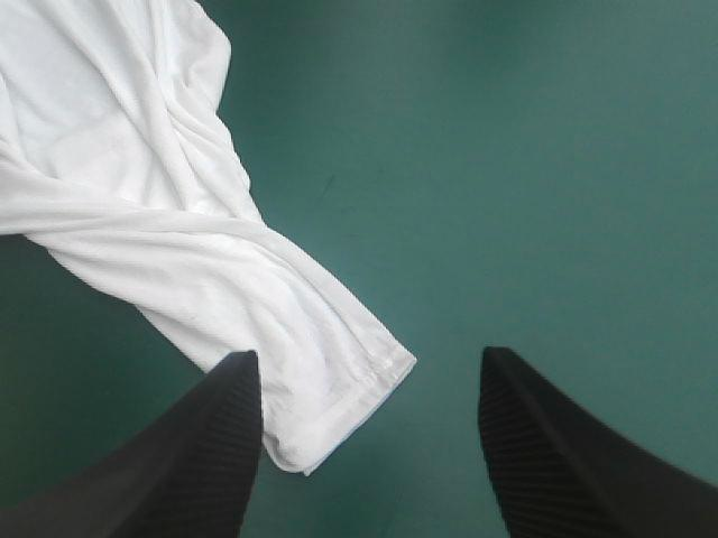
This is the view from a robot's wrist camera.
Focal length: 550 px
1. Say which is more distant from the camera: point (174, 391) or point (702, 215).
point (702, 215)
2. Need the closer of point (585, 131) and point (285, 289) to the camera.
point (285, 289)
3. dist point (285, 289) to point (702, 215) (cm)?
roughly 30.3cm
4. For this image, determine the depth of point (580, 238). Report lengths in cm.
roughly 39.4cm
